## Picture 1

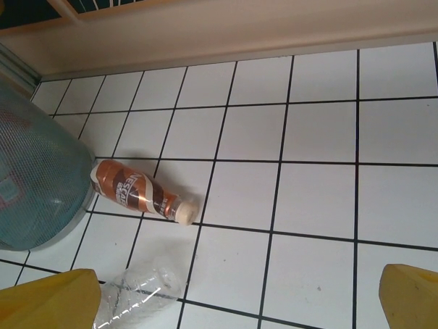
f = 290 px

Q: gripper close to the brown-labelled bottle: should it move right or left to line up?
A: left
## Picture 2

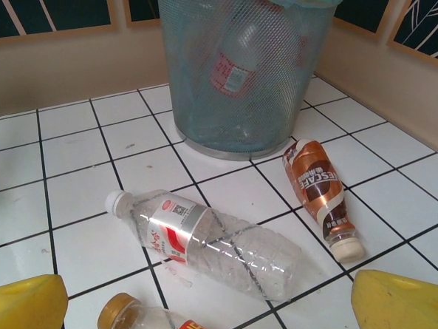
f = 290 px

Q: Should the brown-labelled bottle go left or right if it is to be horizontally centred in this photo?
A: left
